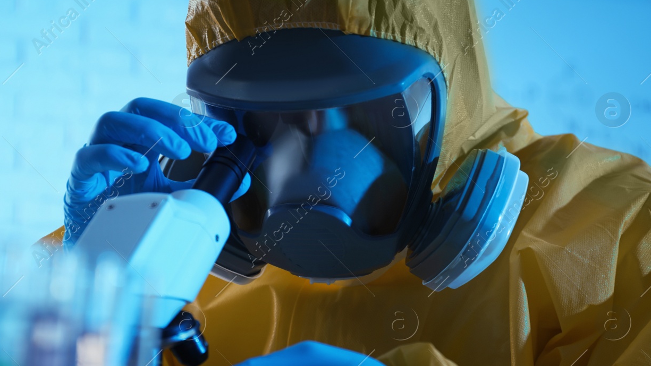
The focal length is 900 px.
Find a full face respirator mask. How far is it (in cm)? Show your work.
Location: (349, 161)
Edge pixels: (188, 71), (502, 247)
Span in the image = sqrt((502 - 188)^2 + (247 - 71)^2) = 360 px
Real span: about 25.3 cm
Depth = focal length * real span / span in the image = 900 * 25.3 / 360 = 63.2 cm
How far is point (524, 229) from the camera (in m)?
0.634
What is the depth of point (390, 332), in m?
0.656
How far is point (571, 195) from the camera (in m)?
0.648
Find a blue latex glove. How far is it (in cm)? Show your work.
Location: (135, 155)
Edge pixels: (64, 198), (219, 120)
Span in the image = sqrt((219 - 64)^2 + (198 - 120)^2) = 174 px
Real span: about 12.2 cm
Depth = focal length * real span / span in the image = 900 * 12.2 / 174 = 63.1 cm
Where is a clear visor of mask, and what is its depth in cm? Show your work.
Location: (335, 158)
Edge pixels: (251, 170), (426, 148)
Span in the image = sqrt((426 - 251)^2 + (170 - 148)^2) = 176 px
Real span: about 12.6 cm
Depth = focal length * real span / span in the image = 900 * 12.6 / 176 = 64.4 cm
